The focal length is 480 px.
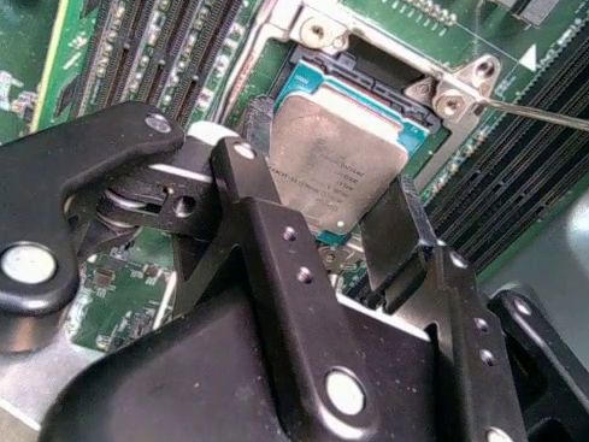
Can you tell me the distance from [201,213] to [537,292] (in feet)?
0.436

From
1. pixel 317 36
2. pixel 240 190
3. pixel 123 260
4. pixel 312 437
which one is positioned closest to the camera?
pixel 312 437

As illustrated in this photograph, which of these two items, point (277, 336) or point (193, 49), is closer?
point (277, 336)

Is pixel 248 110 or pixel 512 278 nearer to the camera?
pixel 248 110

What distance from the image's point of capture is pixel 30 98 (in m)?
0.143

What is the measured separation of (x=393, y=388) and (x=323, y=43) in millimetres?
91

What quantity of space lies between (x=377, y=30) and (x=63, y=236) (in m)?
0.102

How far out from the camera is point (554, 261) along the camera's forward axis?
0.174 meters

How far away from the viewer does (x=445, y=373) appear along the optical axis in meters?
0.084

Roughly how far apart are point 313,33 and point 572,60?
75mm

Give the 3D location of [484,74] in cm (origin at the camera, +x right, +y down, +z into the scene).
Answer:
(5.7, -4.4, 14.0)

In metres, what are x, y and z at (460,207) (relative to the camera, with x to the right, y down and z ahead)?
(0.059, -0.005, 0.169)

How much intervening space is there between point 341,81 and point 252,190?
0.199ft

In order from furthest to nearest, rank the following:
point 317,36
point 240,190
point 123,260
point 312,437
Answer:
1. point 123,260
2. point 317,36
3. point 240,190
4. point 312,437

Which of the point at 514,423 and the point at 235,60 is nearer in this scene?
the point at 514,423

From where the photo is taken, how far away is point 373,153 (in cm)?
14.3

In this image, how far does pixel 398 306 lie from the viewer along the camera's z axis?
0.122m

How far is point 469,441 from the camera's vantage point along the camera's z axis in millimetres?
69

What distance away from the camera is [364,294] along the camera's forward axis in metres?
0.195

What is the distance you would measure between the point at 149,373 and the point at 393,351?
4.5cm

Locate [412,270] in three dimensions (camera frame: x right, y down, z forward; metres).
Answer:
(0.030, 0.012, 0.121)

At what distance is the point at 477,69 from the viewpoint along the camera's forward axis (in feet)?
0.458

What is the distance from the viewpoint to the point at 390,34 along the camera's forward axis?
0.435 feet
